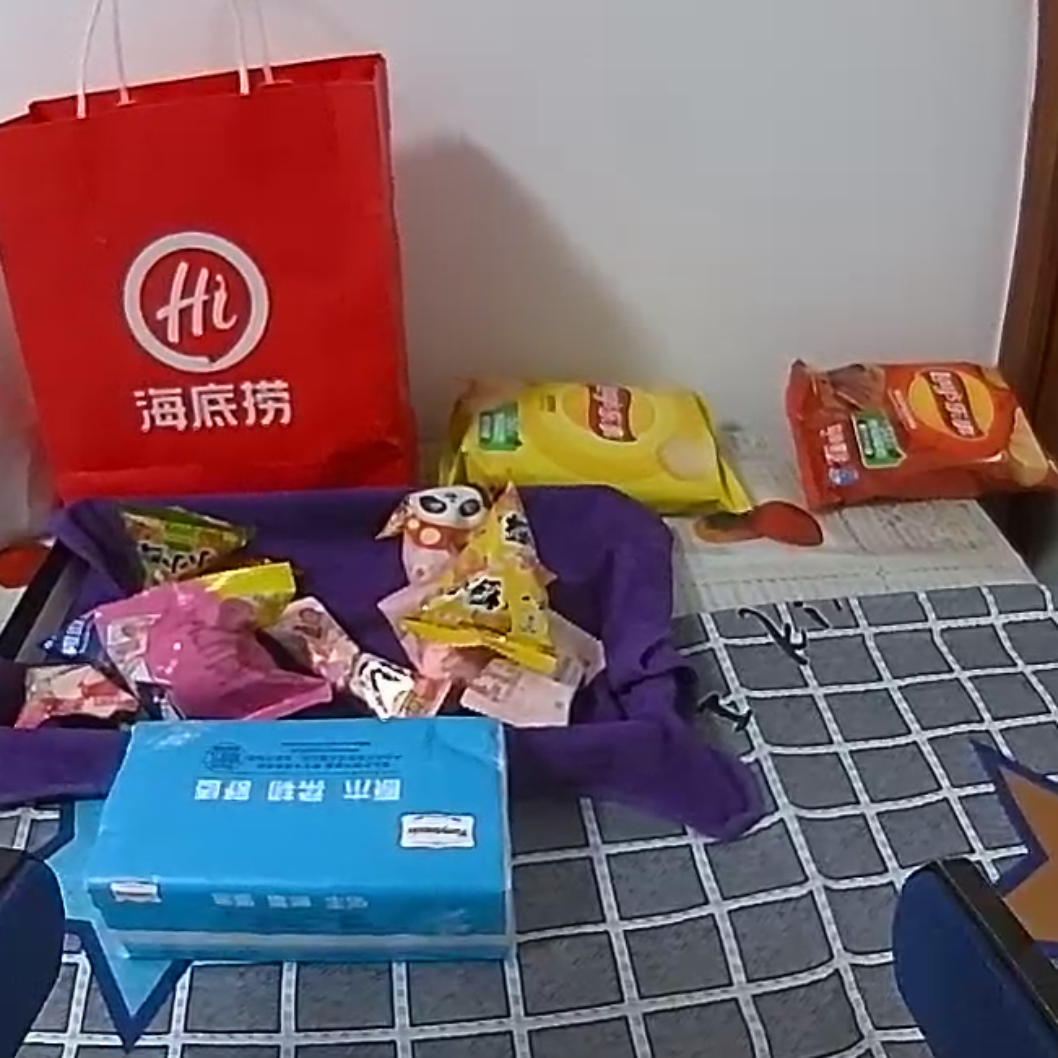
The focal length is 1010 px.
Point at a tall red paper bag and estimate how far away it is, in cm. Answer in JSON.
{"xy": [202, 273], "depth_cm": 52.2}
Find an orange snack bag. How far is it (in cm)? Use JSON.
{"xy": [880, 434], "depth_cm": 62.6}
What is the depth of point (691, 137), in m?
0.62
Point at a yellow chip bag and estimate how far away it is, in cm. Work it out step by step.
Location: (644, 442)
Edge pixels: (452, 421), (724, 459)
Size in the image = √((724 − 452)² + (459 − 421)²) = 275 px
Physical size ≈ 17.3 cm
Distance = focal length × physical size ÷ size in the image = 1010 × 17.3 ÷ 275 = 63.5 cm
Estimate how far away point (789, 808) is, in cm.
41.3
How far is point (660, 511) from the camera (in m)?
0.62
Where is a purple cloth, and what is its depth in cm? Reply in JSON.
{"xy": [626, 743], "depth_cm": 41.4}
